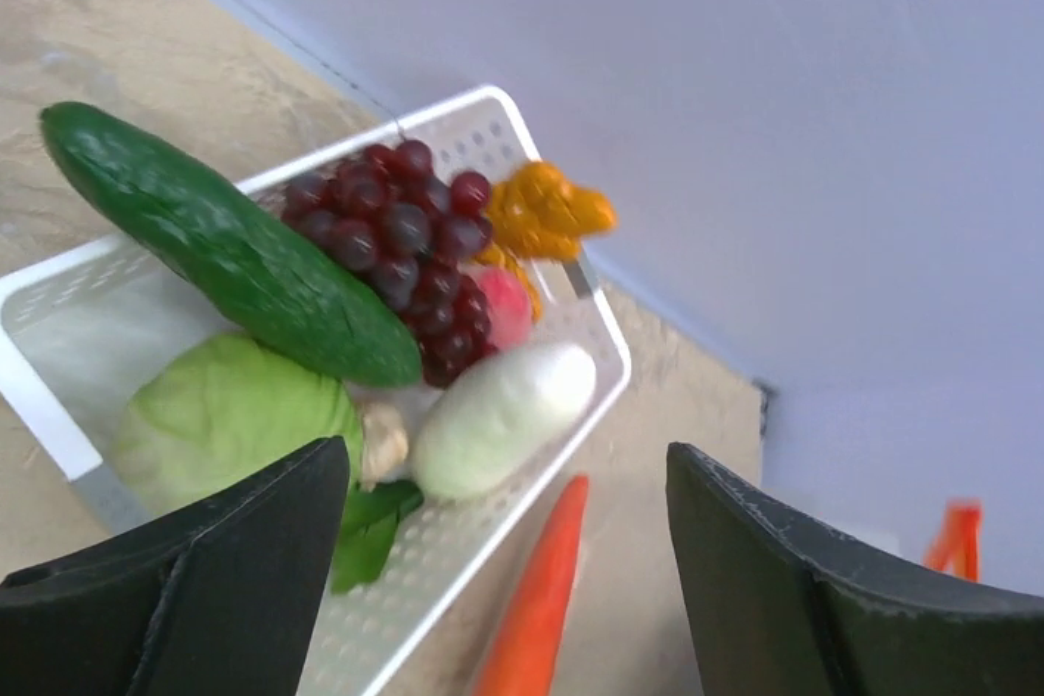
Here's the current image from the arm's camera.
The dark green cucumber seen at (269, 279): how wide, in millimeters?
35
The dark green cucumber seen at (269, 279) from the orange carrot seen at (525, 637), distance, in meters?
0.279
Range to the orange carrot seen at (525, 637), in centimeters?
39.5
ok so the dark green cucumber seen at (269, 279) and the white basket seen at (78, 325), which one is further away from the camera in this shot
white basket
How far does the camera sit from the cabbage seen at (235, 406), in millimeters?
243
